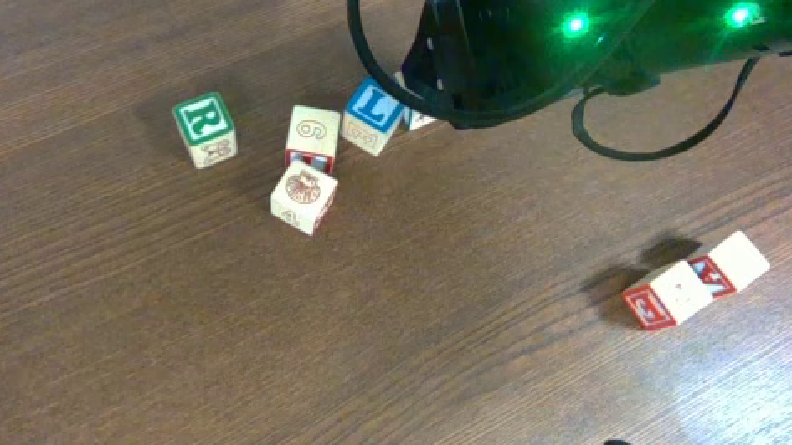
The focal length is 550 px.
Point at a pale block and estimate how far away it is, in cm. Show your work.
Position in the image: (302, 198)
Endpoints: (288, 223), (317, 170)
Size in the image = √((317 − 288)² + (223 − 170)²) = 60 px
Real size ≈ 3.7 cm
Depth = focal length × real size / size in the image = 550 × 3.7 / 60 = 33.9 cm
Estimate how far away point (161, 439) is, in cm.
31.1
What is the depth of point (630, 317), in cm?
35.4
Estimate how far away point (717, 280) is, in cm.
33.4
